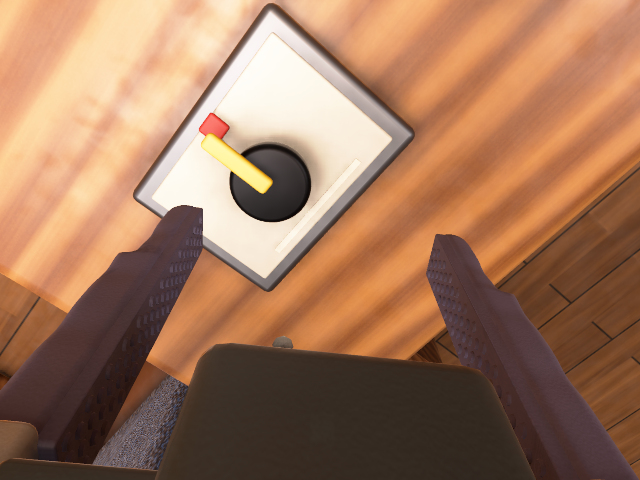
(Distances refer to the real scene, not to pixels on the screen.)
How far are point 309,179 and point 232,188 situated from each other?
0.166 ft

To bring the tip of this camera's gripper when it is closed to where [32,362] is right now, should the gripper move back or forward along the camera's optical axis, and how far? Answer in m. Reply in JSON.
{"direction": "back", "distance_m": 0.081}

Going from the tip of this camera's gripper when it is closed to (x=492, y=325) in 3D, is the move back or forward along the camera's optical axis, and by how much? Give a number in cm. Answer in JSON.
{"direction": "back", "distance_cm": 5.1}

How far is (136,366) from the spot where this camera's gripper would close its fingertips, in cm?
7.9

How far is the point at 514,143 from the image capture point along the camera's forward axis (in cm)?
34.6

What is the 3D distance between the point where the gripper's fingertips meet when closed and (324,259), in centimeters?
22.0

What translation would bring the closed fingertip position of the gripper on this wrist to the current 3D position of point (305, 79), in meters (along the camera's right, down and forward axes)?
(-0.009, -0.104, 0.135)

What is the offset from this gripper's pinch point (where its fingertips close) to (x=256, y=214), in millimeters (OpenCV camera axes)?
(-42, -18, 148)

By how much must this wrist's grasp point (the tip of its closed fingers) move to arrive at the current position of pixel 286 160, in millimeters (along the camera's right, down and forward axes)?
(-20, -51, 132)

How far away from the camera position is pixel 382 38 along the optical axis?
1.040 ft

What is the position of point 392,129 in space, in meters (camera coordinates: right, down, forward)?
(0.049, -0.075, 0.321)

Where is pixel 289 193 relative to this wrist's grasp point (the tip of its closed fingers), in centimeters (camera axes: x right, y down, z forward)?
(-1.9, -3.1, 14.1)

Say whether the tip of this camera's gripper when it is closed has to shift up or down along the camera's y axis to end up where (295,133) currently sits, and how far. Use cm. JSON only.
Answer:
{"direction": "up", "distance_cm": 7.2}

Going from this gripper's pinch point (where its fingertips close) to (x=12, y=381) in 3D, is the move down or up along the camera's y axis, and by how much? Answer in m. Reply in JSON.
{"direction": "down", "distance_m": 0.024}

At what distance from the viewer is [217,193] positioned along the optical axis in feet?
1.109

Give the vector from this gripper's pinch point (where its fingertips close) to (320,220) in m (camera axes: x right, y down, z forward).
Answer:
(0.001, -0.015, 0.181)

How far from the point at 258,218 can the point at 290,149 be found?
2.02 inches

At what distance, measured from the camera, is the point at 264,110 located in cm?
31.3

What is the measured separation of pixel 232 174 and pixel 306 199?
0.166 feet

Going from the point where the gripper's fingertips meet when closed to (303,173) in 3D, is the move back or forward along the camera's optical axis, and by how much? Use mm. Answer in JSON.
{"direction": "forward", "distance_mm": 135}
